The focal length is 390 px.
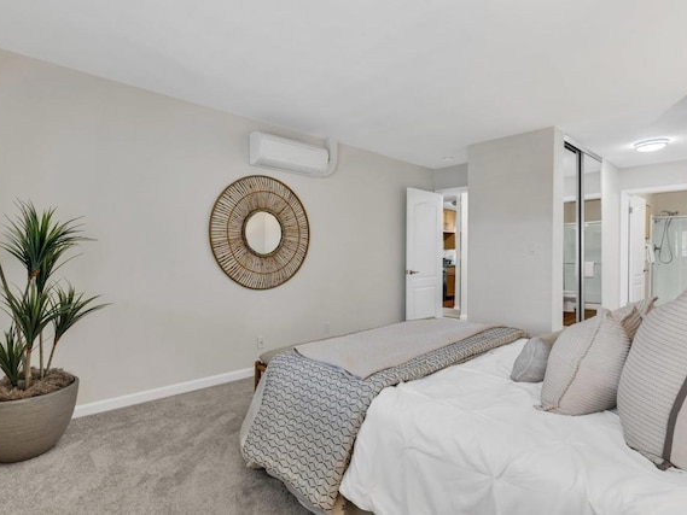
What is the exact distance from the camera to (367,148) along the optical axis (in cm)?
466

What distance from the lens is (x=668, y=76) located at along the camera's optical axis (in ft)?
9.19

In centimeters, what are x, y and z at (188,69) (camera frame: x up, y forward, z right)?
(129, 266, -106)

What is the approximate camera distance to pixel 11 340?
211 centimetres

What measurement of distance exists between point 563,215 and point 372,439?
3465 mm

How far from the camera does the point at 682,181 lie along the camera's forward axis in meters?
5.00

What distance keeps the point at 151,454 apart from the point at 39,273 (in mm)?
1220

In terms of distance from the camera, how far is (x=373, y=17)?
6.83 feet

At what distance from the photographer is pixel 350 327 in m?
4.56

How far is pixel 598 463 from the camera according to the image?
1124mm

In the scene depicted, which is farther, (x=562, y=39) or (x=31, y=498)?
(x=562, y=39)

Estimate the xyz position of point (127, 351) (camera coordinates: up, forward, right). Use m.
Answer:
(-0.72, 2.92, -1.64)

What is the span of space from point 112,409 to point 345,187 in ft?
10.1

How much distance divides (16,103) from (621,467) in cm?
354

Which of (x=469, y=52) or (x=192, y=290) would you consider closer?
(x=469, y=52)

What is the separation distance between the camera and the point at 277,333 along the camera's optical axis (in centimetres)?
387

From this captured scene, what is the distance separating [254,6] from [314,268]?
2611 millimetres

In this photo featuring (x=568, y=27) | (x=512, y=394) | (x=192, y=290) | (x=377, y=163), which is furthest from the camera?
(x=377, y=163)

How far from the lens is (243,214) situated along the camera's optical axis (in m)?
3.59

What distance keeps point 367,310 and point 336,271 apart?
71 centimetres

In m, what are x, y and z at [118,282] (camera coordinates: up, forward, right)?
(-0.19, 2.87, -1.68)

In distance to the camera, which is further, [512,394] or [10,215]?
[10,215]

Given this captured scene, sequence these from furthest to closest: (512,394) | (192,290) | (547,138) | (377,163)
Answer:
1. (377,163)
2. (547,138)
3. (192,290)
4. (512,394)
